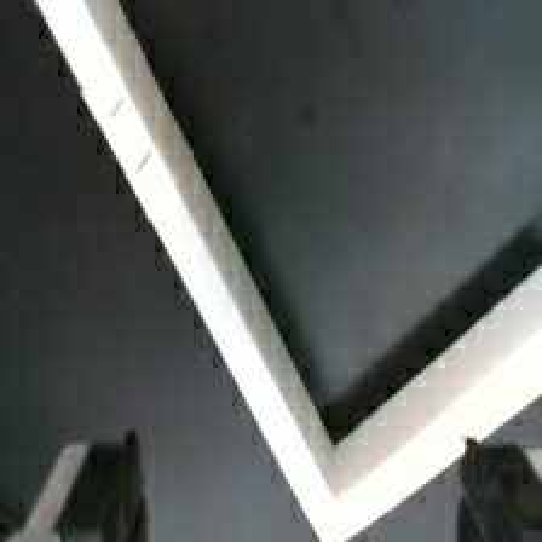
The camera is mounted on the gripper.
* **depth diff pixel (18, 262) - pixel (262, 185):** 3.7 cm
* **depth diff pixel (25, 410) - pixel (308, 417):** 4.9 cm
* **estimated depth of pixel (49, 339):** 28.3 cm
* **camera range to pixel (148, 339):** 27.2 cm
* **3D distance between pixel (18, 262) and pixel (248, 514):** 19.7 cm
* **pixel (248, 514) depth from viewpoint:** 30.4 cm
